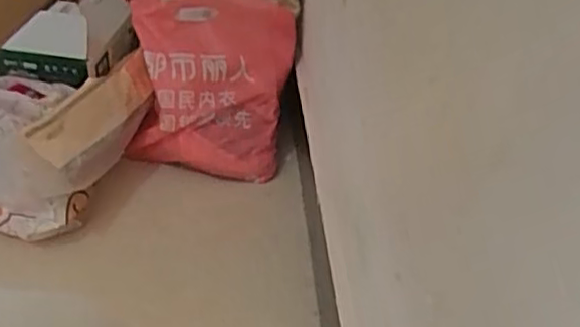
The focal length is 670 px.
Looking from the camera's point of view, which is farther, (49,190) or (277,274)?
(277,274)

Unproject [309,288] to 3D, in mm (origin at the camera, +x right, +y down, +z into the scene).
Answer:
(26, 174, 934)

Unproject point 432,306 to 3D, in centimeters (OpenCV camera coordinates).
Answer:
(9.2, 9.3, 44.6)

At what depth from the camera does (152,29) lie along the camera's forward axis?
0.977 metres

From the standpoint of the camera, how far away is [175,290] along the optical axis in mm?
880

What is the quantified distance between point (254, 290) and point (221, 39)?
400 millimetres

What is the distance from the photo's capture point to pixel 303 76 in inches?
42.55

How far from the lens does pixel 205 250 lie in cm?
96.6

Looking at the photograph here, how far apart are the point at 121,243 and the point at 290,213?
271mm

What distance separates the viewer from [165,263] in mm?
921

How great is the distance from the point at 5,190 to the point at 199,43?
37.8 centimetres

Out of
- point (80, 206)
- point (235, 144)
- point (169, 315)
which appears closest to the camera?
point (169, 315)

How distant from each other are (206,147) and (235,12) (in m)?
0.209

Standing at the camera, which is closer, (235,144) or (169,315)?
(169,315)

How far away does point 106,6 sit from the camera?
1078 mm

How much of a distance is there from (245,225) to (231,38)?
0.970 ft

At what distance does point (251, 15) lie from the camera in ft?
3.369

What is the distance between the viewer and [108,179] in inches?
39.66

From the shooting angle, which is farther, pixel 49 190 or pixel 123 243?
pixel 123 243

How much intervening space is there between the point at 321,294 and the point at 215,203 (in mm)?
284

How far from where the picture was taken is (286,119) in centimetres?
106.9

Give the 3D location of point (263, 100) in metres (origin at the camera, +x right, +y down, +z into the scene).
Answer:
(-0.042, -0.100, 1.051)

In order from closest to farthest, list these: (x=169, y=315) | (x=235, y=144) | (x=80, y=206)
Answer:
1. (x=169, y=315)
2. (x=80, y=206)
3. (x=235, y=144)
